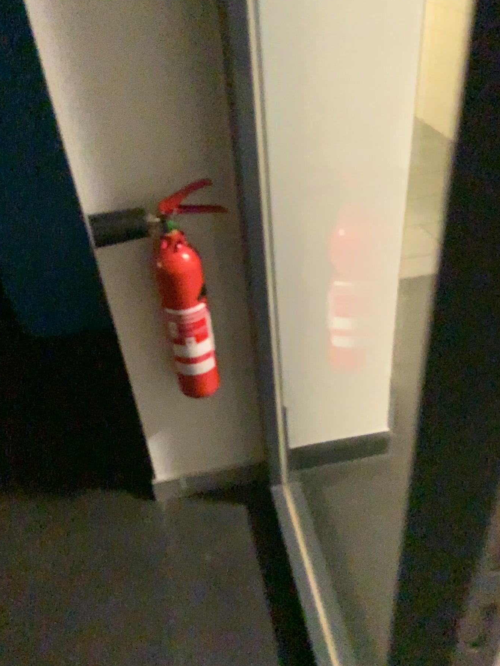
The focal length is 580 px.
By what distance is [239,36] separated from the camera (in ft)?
3.05

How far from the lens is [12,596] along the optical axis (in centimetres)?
151

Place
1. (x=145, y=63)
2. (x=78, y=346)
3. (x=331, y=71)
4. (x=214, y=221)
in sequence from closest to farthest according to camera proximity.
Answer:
(x=145, y=63)
(x=331, y=71)
(x=214, y=221)
(x=78, y=346)

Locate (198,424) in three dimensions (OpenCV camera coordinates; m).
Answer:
(-0.14, 0.25, 1.58)

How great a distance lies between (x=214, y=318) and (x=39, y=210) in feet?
3.49

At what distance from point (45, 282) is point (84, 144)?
127 cm

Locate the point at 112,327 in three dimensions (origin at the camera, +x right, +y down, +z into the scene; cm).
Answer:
(-35, -1, 146)

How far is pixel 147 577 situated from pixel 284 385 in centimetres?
61

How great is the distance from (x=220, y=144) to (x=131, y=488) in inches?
42.5

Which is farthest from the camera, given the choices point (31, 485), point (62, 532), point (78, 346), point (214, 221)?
point (78, 346)

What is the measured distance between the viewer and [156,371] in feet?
4.76

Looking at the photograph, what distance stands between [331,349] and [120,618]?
0.85 meters

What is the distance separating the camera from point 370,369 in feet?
5.27

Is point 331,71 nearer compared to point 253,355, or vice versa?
point 331,71

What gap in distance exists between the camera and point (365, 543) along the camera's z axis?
5.02 feet

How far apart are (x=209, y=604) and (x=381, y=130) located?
118 centimetres

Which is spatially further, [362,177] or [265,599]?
[265,599]

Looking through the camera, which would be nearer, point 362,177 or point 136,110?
point 136,110

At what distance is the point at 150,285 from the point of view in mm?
1265

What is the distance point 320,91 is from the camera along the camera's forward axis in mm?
1135

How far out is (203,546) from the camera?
1.58 m

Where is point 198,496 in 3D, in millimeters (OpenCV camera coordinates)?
(-152, 481, 1714)

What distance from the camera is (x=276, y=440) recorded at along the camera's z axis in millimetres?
1530
